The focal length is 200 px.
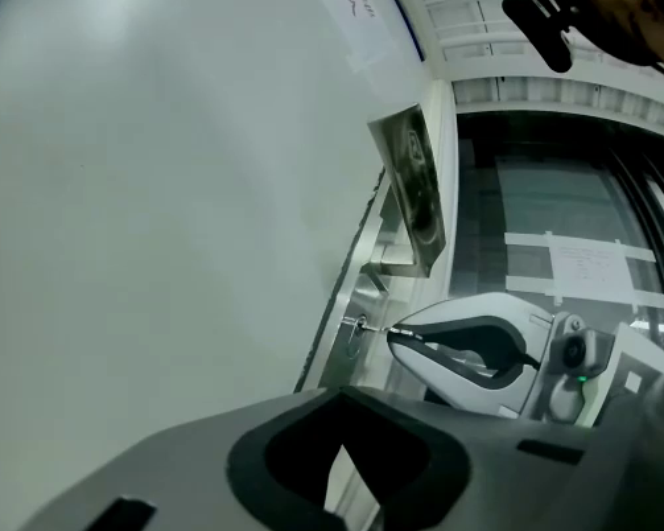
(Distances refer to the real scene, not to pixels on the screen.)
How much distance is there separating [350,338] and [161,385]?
12.7 centimetres

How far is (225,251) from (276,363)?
7.2 cm

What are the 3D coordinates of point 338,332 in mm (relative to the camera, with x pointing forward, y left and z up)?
(139, -5, -49)

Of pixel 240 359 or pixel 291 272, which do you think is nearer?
pixel 240 359

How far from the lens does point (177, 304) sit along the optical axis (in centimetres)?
6.9

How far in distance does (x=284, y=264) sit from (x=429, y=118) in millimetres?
537

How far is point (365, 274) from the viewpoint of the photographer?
0.164m

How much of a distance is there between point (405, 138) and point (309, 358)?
5.65 inches

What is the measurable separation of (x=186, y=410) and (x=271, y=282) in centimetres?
7.8

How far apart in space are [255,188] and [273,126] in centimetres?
4.1

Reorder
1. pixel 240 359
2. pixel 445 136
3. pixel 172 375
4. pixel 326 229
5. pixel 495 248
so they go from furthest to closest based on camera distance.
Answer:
pixel 495 248
pixel 445 136
pixel 326 229
pixel 240 359
pixel 172 375

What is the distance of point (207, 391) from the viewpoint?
2.98 inches

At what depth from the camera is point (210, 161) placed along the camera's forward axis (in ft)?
0.254

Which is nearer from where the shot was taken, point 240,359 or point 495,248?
point 240,359

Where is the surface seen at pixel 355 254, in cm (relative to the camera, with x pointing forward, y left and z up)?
(16.6, -2.0, 1.0)

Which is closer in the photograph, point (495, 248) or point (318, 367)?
point (318, 367)

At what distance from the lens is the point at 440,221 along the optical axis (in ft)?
0.393

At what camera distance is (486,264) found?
0.563m

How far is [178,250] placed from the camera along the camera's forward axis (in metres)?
0.070

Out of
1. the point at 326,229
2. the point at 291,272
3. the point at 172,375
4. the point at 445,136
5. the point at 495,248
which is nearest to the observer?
the point at 172,375

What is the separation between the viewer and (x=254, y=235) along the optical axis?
0.322ft

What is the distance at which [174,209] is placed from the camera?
68mm

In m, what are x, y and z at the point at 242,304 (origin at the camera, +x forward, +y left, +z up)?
(0.093, 0.045, -0.019)
